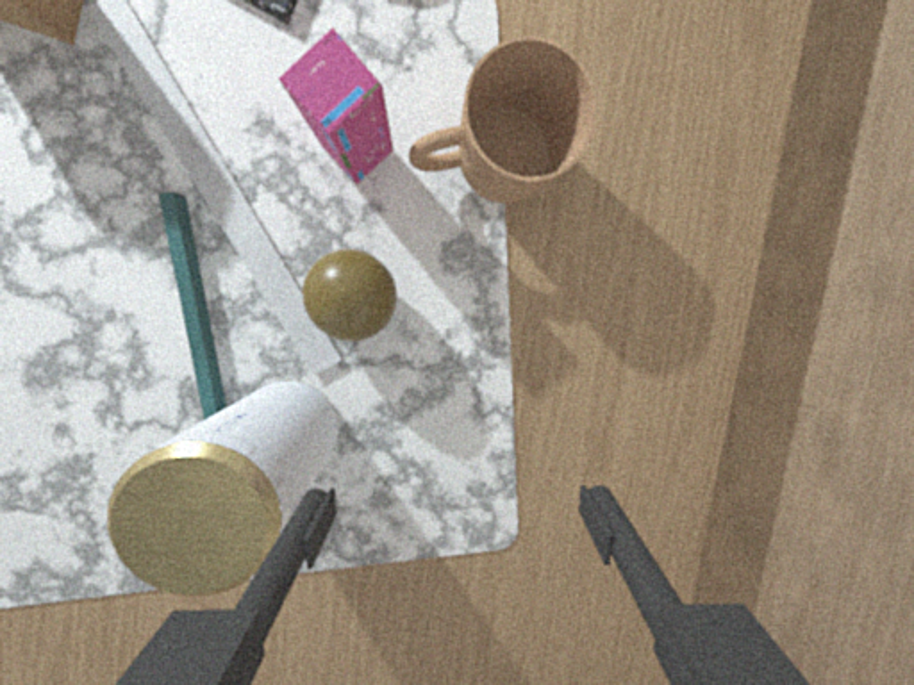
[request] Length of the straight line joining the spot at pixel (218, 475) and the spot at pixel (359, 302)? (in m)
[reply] 0.105 m.
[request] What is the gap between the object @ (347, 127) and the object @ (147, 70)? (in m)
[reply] 0.060 m.
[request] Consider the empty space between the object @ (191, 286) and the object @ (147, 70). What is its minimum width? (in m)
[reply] 0.011 m.
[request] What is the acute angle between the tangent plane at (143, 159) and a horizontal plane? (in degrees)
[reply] 0°.
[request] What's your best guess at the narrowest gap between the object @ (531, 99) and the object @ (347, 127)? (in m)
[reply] 0.017 m.
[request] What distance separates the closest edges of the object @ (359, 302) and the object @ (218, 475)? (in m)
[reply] 0.042 m.
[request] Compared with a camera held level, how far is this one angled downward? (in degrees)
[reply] 82°.
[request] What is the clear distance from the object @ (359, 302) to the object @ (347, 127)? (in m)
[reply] 0.046 m.
